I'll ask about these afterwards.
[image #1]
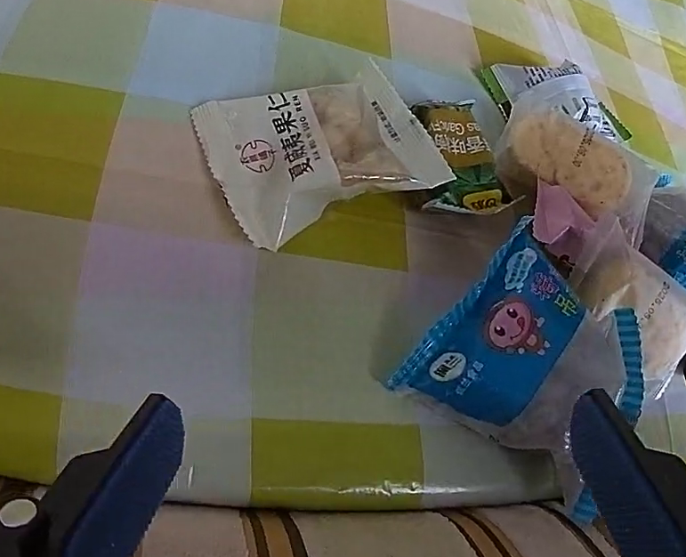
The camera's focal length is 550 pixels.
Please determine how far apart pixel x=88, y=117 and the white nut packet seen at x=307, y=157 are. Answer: About 3.2 in.
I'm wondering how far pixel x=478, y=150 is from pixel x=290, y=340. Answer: About 4.3 in.
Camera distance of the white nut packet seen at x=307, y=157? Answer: About 7.1 in.
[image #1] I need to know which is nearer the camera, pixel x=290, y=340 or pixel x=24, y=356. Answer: Pixel x=24, y=356.
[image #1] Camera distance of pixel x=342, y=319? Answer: About 7.1 in.
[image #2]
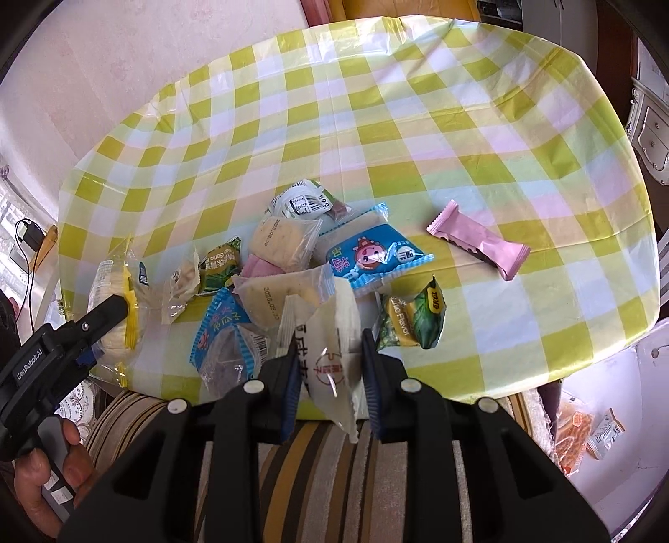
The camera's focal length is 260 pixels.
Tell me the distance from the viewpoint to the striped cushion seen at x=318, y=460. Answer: About 4.9 in.
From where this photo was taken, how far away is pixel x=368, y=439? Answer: About 5.3 in.
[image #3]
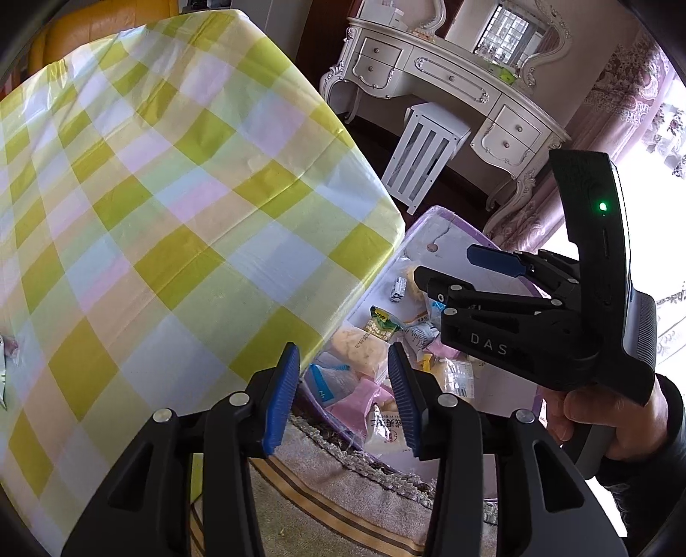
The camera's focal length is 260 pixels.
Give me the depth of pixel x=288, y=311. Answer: About 6.9 in.
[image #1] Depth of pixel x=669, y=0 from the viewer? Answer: About 16.5 in.
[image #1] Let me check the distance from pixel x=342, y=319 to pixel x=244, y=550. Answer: About 3.2 in.
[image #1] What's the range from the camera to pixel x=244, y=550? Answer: About 5.1 in.
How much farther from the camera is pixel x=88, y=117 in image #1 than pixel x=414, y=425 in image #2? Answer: 4.4 in.
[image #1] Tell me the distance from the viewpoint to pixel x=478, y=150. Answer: About 8.4 in.
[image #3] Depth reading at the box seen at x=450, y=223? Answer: About 13.6 in.
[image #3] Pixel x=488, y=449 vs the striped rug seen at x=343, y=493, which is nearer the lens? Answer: Pixel x=488, y=449.
